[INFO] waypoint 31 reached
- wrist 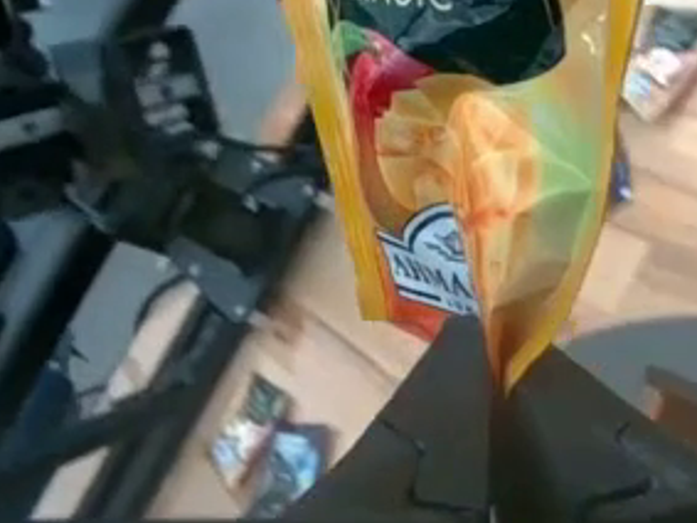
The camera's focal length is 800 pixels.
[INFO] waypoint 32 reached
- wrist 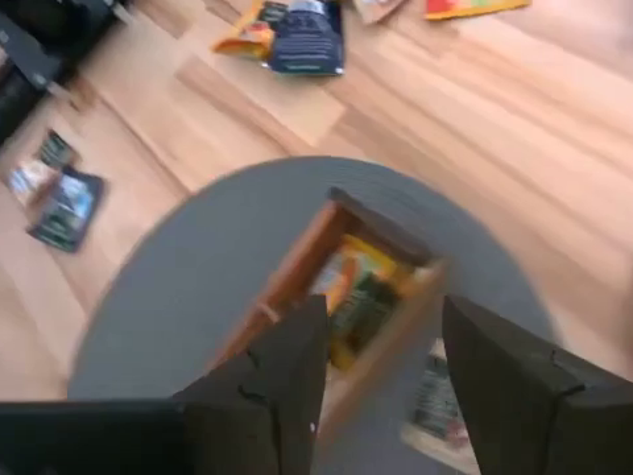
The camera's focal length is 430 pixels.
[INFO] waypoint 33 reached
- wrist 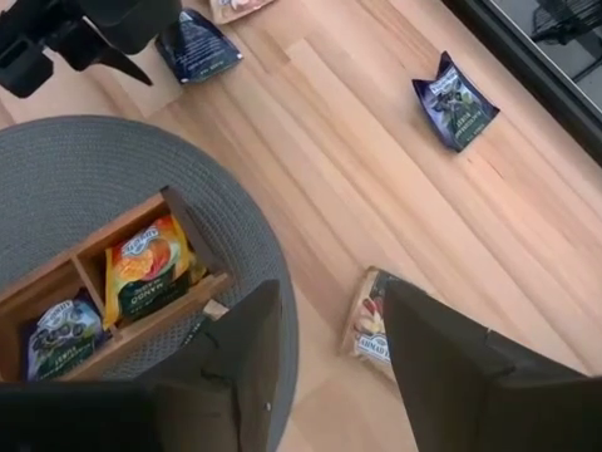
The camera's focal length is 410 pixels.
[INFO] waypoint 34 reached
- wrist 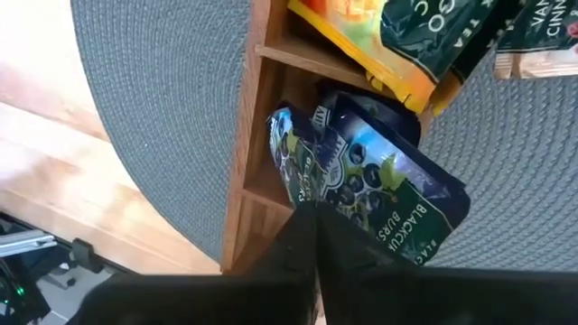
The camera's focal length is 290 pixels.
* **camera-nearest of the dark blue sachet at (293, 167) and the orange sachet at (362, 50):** orange sachet
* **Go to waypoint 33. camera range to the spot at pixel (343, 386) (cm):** 31.1
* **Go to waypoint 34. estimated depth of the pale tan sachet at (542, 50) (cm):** 12.4
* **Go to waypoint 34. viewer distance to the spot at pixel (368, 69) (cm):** 9.7
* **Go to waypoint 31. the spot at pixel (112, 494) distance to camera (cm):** 67.4
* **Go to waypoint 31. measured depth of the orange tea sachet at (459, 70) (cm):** 9.8
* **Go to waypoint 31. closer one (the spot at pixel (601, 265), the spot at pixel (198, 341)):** spot at pixel (601, 265)
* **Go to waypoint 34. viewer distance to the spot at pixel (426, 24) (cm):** 8.0
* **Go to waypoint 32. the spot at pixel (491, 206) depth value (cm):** 27.1
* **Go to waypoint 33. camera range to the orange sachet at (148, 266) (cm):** 26.7
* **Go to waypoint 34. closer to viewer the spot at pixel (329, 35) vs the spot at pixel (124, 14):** spot at pixel (329, 35)
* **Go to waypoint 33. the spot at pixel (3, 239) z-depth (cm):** 32.7
